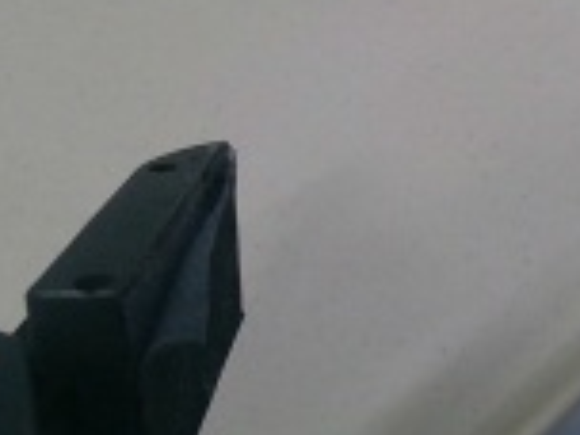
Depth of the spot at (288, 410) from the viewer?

16.9cm

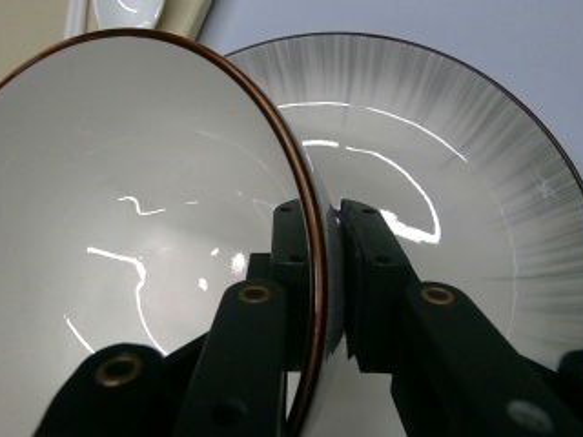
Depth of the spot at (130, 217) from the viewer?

20.1cm

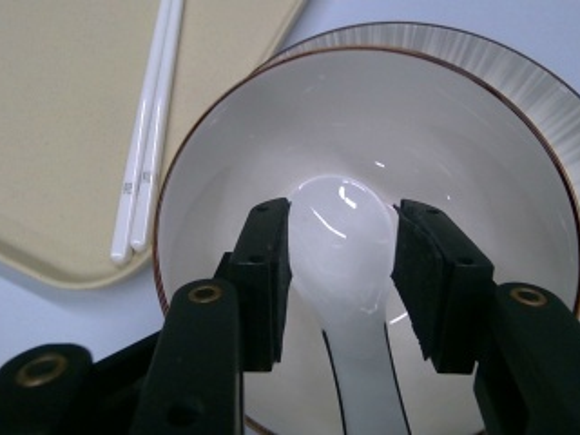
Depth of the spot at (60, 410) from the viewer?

5.2cm

